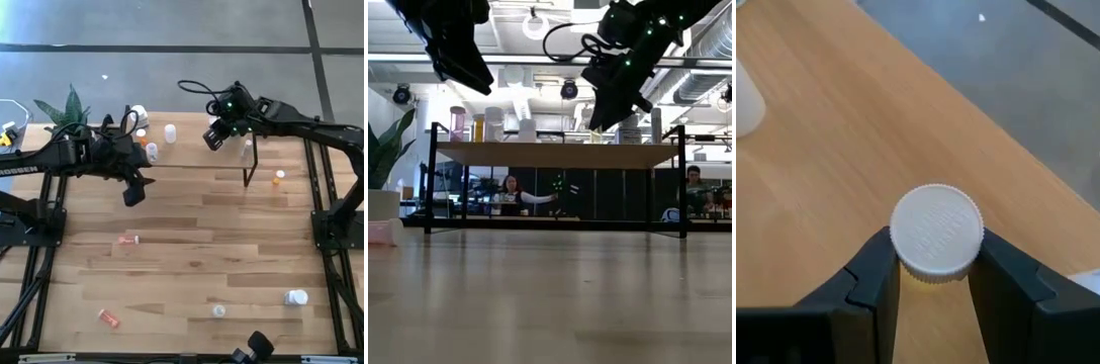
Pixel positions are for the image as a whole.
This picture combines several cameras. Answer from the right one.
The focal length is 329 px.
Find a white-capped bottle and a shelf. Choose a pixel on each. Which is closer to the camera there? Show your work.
White-capped bottle: pixel (935, 232), depth ≈ 8.9 cm
Shelf: pixel (777, 233), depth ≈ 16.0 cm
Compare the depths: 8.9 < 16.0
Closer to the camera: white-capped bottle
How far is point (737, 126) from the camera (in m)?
0.173
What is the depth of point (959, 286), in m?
0.151
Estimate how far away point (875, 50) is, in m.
0.202
